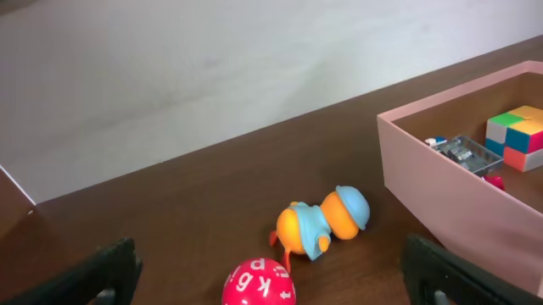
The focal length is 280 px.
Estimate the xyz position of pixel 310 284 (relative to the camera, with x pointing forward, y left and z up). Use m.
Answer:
(0.269, -0.037, -0.129)

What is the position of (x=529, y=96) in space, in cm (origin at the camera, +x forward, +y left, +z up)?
(31.8, -29.9, 6.7)

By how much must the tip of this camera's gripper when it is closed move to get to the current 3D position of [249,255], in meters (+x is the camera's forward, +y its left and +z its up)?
(0.229, 0.027, -0.087)

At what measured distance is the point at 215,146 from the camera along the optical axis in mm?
627

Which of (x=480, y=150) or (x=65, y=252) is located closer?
(x=480, y=150)

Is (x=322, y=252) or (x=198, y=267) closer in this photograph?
(x=322, y=252)

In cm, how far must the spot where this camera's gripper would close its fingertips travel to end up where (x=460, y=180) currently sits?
18.0

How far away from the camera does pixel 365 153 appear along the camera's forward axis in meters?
0.43

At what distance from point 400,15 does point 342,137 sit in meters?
0.30

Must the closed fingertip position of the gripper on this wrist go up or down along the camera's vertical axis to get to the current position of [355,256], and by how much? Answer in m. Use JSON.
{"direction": "down", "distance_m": 0.072}

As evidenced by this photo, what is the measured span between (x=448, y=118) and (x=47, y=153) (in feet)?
2.47

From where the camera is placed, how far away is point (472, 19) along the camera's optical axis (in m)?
0.59

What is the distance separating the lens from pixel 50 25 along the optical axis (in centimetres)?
49.6

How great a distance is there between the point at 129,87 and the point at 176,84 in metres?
0.10

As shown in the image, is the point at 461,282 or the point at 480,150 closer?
the point at 461,282

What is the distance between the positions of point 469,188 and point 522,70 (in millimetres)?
220

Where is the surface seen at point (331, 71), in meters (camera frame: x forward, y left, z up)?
(0.600, -0.128, 0.178)

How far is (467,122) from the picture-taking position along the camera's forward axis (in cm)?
33.0

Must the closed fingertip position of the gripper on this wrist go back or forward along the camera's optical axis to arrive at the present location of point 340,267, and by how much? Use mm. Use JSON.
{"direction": "forward", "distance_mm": 180}

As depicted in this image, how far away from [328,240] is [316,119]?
348 mm

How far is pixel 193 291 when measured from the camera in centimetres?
30.3

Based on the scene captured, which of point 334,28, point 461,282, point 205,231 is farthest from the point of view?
point 334,28

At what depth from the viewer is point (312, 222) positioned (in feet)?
0.95

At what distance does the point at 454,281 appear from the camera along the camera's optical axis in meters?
0.07

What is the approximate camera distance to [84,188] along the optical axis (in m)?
0.64

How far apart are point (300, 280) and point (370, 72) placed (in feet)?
1.62

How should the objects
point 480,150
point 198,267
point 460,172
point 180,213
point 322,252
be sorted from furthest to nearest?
point 180,213, point 198,267, point 322,252, point 480,150, point 460,172
